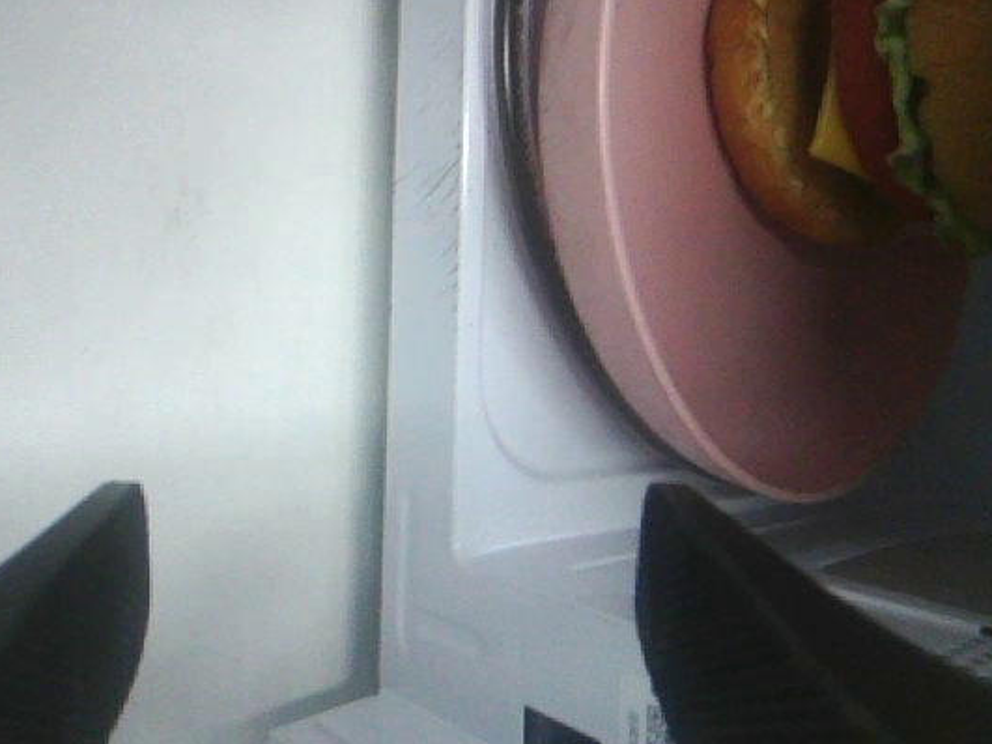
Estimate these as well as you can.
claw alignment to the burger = 12.0 centimeters to the right, 5.1 centimeters up
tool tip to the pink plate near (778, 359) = 21.1 centimeters
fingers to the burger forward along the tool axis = 14.7 centimeters
